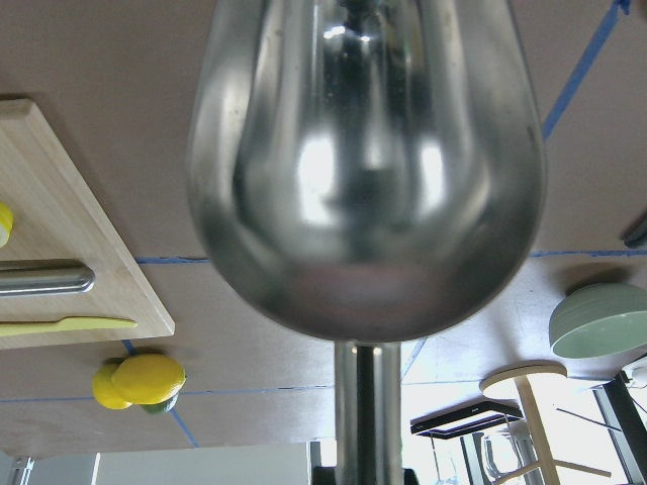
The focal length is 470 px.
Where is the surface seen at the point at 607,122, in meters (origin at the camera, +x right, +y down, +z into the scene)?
(0.210, -0.088, 0.347)

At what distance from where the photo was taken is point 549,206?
16.82 inches

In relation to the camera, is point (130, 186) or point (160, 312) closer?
point (130, 186)

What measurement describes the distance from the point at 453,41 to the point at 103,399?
26.82 inches

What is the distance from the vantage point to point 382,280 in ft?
0.339

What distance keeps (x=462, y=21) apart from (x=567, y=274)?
0.506 meters

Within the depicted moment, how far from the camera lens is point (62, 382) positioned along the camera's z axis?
27.39 inches

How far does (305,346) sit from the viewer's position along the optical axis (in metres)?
0.650

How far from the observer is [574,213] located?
0.439 m

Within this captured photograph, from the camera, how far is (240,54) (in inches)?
4.21

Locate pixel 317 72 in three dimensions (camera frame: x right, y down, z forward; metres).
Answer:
(-0.001, -0.035, 0.096)

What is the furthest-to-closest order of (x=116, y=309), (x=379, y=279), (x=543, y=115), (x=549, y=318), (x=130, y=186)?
1. (x=549, y=318)
2. (x=116, y=309)
3. (x=130, y=186)
4. (x=543, y=115)
5. (x=379, y=279)

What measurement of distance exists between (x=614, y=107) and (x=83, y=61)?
0.356m

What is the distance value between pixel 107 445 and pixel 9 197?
2.832 feet

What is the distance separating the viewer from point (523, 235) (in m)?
0.112

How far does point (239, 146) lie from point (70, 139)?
0.896ft

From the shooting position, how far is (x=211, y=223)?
0.115 metres

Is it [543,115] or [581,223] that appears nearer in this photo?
[543,115]

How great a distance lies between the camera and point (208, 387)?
29.96 inches

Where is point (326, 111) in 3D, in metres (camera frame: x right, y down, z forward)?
(0.000, -0.027, 0.096)

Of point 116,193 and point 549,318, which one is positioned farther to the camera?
point 549,318

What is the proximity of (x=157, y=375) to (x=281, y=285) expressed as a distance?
56.6 centimetres

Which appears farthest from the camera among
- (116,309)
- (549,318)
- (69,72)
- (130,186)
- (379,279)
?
(549,318)
